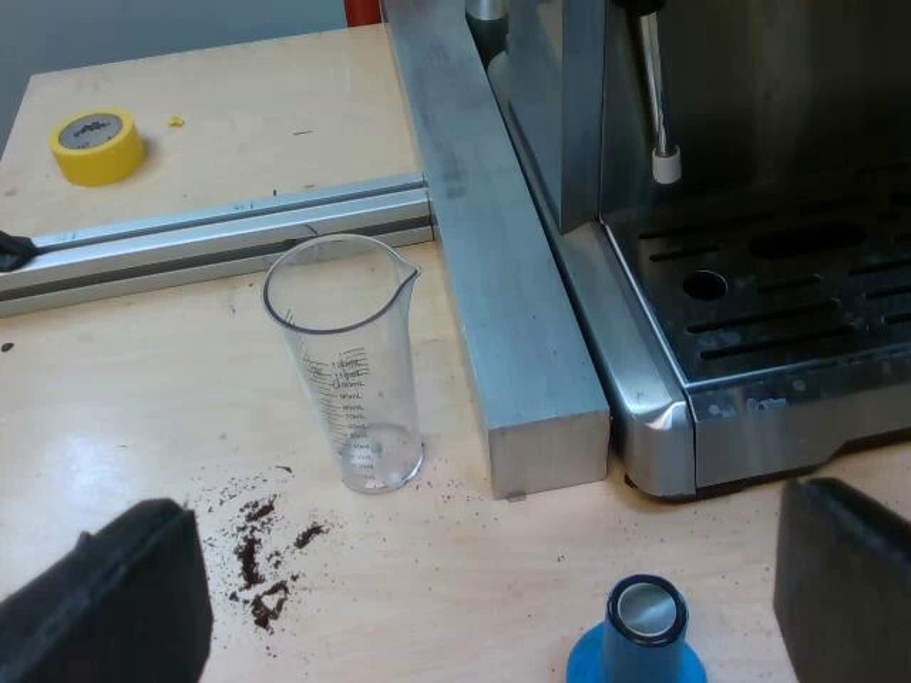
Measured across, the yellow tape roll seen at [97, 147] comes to six centimetres.
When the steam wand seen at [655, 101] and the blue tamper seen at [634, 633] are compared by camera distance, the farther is the steam wand.
